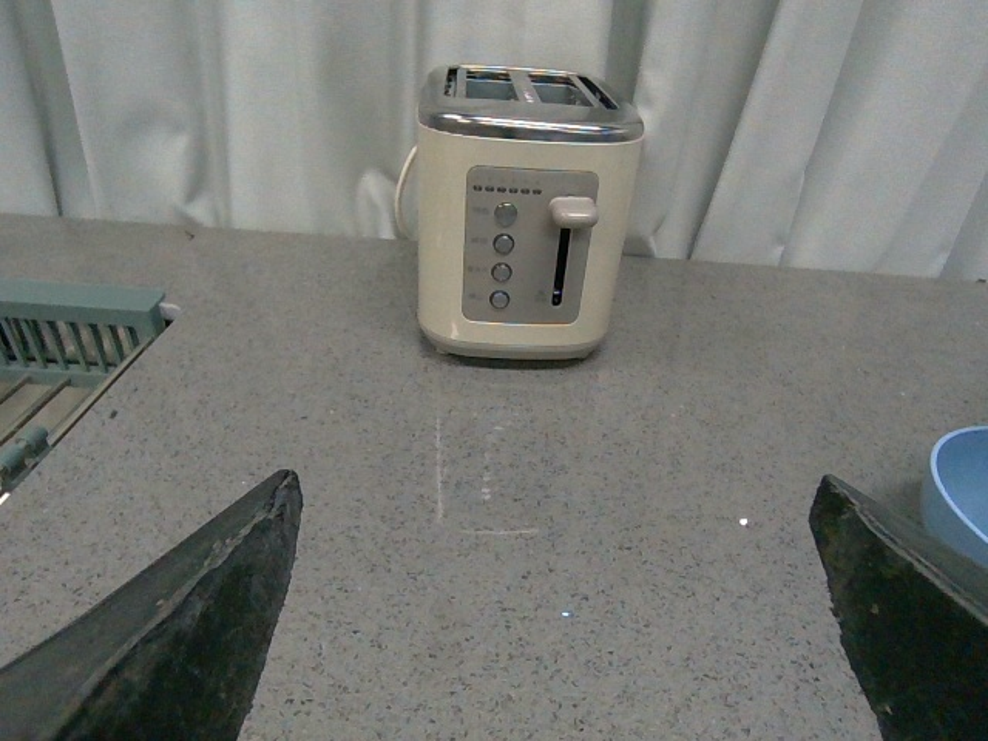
depth at the toaster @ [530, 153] - 15.3in
